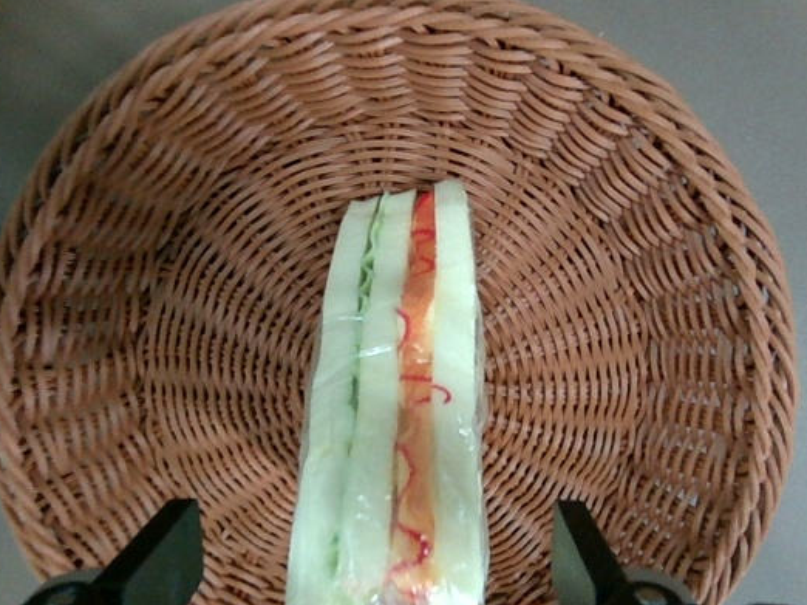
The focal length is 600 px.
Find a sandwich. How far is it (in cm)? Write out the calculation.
Pixel: (391, 449)
Opposite edges: (305, 430), (481, 430)
Apparent span = 481 − 305 = 176 px
Real span ≈ 5.1 cm
Depth = focal length × real span / apparent span = 600 × 5.1 / 176 = 17.4 cm
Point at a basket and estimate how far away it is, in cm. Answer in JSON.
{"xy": [654, 248], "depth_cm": 22.9}
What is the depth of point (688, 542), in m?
0.231
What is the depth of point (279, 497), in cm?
26.5
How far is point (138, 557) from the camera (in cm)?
12.0
